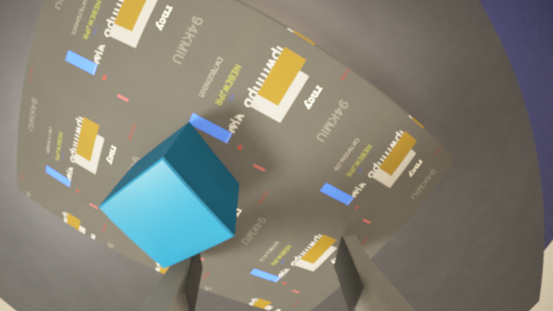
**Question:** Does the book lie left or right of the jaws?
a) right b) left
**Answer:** b) left

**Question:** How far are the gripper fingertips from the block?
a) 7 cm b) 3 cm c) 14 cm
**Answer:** a) 7 cm

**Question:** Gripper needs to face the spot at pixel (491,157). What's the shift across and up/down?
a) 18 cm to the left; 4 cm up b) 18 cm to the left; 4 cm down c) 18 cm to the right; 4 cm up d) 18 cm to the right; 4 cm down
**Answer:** c) 18 cm to the right; 4 cm up

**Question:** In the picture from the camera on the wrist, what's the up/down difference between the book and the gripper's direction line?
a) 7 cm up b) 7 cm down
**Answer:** a) 7 cm up

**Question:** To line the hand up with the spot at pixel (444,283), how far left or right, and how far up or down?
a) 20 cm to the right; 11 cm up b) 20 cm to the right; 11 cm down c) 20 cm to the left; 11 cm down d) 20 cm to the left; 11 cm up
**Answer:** b) 20 cm to the right; 11 cm down

